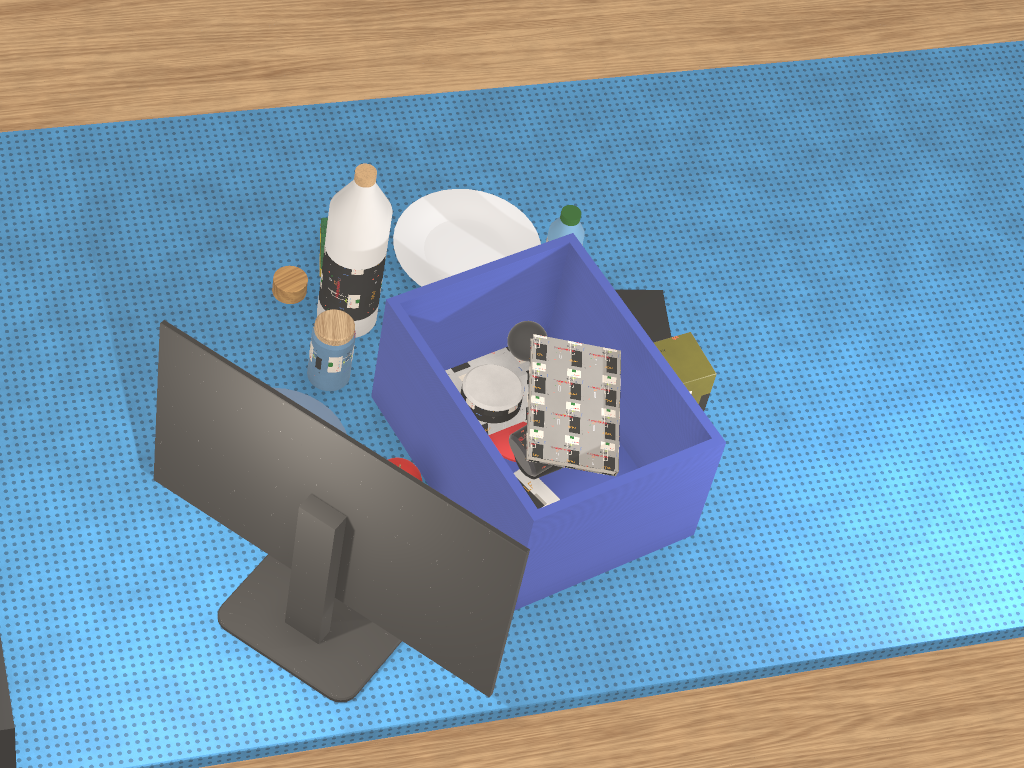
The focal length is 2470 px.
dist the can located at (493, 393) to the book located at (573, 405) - 12 cm
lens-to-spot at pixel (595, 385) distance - 334 cm
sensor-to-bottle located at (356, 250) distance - 343 cm
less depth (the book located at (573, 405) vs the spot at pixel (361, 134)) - The book located at (573, 405)
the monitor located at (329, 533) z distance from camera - 305 cm
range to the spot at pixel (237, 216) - 369 cm
